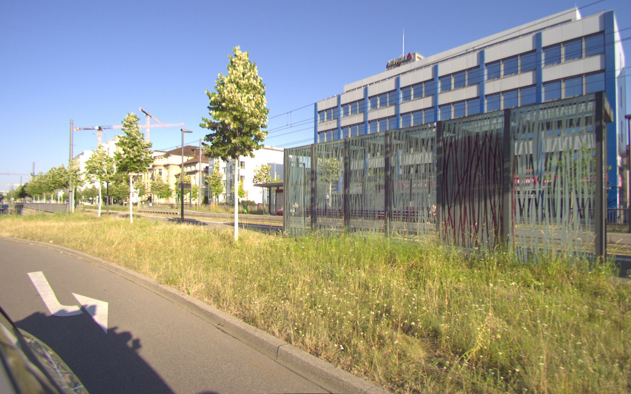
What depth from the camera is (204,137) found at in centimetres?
945

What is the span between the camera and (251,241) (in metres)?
9.35

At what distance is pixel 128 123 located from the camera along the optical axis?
16.7 meters

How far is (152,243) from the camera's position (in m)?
10.4

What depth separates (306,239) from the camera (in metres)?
8.78

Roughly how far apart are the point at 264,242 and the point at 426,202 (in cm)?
491

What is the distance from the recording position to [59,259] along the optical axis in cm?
838

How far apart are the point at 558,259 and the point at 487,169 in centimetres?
183

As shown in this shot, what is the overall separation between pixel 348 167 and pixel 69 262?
7.20m

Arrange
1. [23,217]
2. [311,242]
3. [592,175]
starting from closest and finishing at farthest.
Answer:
[592,175]
[311,242]
[23,217]

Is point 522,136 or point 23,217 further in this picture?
point 23,217

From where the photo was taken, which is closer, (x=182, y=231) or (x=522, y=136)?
(x=522, y=136)

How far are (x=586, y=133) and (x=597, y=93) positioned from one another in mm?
620

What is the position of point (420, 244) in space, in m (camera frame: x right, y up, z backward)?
(2.03, -0.88, -6.06)

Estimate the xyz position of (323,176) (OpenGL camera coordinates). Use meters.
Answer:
(0.34, 0.51, -8.74)

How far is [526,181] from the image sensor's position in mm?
5408

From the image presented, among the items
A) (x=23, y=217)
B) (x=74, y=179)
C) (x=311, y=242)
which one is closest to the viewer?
(x=311, y=242)

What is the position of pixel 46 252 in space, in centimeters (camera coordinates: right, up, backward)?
(-770, -162, -956)

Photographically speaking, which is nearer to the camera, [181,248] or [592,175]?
[592,175]

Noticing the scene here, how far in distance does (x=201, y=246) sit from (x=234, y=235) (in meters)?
0.93

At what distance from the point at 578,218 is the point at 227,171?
2922 inches

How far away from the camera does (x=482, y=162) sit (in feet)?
19.8

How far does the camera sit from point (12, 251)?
9.85 metres
